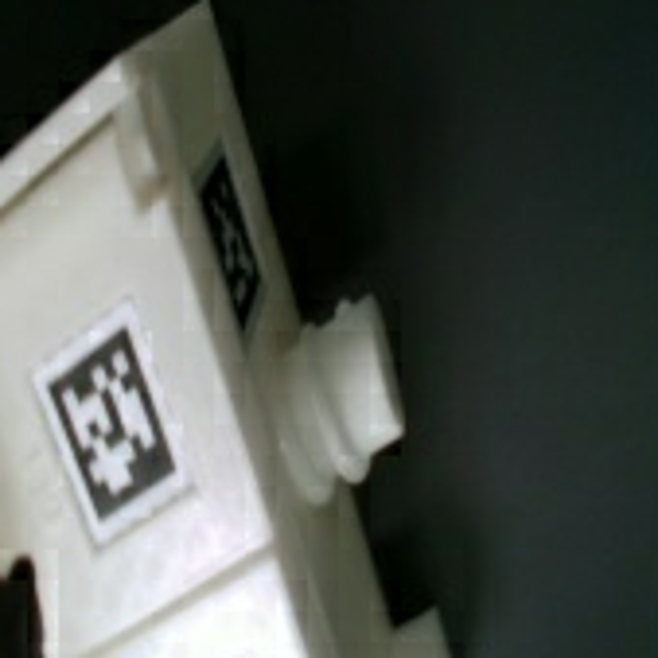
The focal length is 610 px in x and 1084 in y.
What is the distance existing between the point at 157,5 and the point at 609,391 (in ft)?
0.449

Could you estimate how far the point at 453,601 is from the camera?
0.194 m

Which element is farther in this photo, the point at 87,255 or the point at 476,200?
the point at 476,200

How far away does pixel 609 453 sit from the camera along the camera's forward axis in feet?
0.583

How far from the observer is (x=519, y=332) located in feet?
0.565

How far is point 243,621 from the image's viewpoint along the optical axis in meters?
0.132

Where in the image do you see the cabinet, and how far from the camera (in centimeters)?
(87, 332), 12.1 centimeters

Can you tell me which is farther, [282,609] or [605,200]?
[605,200]

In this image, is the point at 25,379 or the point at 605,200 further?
the point at 605,200

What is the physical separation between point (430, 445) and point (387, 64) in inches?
2.53

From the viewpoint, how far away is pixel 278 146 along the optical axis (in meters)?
0.167

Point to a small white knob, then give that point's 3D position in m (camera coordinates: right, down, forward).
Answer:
(348, 387), at (0.004, 0.007, 0.139)

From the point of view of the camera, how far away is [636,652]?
0.191 m

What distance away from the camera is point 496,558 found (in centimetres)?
18.9

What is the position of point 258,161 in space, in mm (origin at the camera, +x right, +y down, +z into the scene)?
(-19, -26, 168)

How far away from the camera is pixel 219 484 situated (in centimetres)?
12.5

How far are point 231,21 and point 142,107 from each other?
0.054 m

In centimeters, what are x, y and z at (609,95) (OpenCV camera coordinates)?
(7.0, -3.3, 15.6)
